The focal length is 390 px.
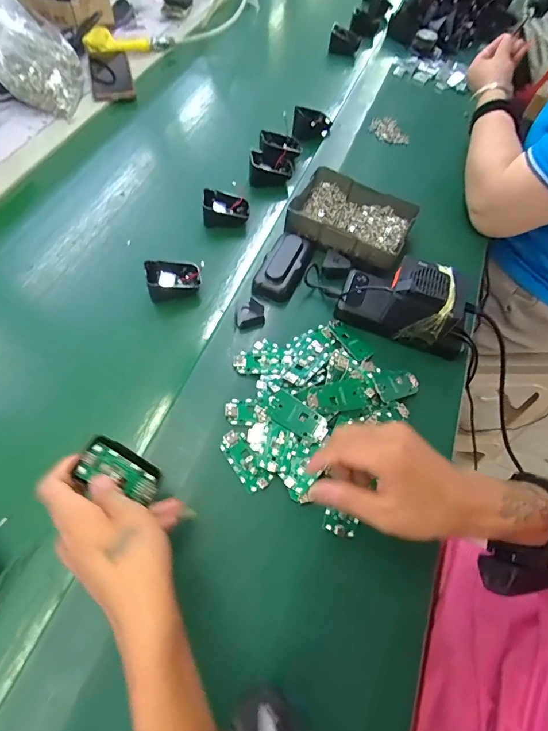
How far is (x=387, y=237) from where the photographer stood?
539 mm

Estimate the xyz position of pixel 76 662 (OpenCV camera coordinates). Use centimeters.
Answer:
(-16.2, 24.3, 30.6)

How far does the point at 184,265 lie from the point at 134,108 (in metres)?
0.472

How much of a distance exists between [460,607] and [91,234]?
0.638 meters

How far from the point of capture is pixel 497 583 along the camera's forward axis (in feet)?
1.100

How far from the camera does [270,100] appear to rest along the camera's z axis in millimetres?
1035

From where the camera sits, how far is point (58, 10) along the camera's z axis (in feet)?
2.459

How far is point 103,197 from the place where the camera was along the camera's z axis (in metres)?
0.594

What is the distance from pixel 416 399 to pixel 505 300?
0.367m

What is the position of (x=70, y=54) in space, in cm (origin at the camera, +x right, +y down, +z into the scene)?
(-36.0, -54.8, 67.3)

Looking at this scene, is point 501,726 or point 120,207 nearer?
point 501,726

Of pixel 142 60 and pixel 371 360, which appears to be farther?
pixel 142 60

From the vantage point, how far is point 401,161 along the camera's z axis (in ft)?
2.446

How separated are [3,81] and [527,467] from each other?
157.4 cm

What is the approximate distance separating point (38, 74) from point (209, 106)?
296mm

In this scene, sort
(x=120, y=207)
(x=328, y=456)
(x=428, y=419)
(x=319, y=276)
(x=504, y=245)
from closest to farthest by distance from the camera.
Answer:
(x=328, y=456) < (x=428, y=419) < (x=319, y=276) < (x=120, y=207) < (x=504, y=245)

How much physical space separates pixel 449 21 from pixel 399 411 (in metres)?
1.024

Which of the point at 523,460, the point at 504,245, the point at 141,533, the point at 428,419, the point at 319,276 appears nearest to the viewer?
the point at 141,533

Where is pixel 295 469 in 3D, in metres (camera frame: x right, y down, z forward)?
(0.021, 0.103, 0.387)

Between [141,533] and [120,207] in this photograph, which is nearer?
[141,533]

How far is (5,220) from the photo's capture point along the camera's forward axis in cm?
62.0

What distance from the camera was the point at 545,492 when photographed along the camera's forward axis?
33.5 centimetres

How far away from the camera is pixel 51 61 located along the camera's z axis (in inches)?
25.95
